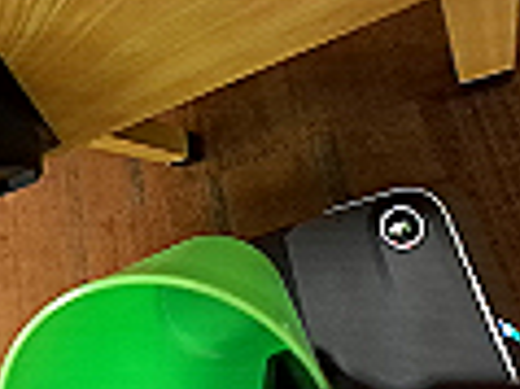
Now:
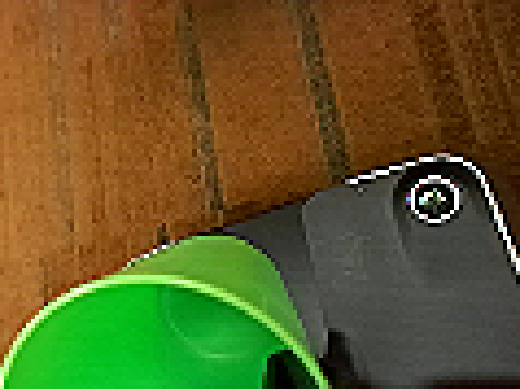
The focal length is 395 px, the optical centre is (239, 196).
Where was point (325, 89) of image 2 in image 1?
hidden
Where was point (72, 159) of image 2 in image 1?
[88, 263]
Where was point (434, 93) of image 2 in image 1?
hidden
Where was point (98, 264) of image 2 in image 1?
hidden
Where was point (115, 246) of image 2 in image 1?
hidden
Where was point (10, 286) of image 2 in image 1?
hidden
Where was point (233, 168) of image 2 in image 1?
hidden
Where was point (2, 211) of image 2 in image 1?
[17, 305]
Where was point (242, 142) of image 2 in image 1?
hidden
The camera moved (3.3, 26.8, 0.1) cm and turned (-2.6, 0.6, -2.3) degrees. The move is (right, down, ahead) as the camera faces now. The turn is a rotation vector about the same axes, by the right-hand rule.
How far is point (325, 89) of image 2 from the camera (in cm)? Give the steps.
In image 1: hidden, so can't triangulate
Depth by eye ≈ 82.9 cm
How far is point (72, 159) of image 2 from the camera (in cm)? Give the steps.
In image 1: (88, 263)
Lens distortion: small
Without the rotation = (88, 263) rotated by (2.6, -0.6, 2.3) degrees = (82, 239)
Shift in y = 239 - 159 = 80 px
Pixels from centre = 239 - 196 = 43 px
Depth = (focal length · move down - pixels from centre · move ahead) / shift = (395 · 26.8 - 43 · 0.1) / 80 = (10586 - 4.3) / 80 = 10581.7 / 80 = 132.3 cm
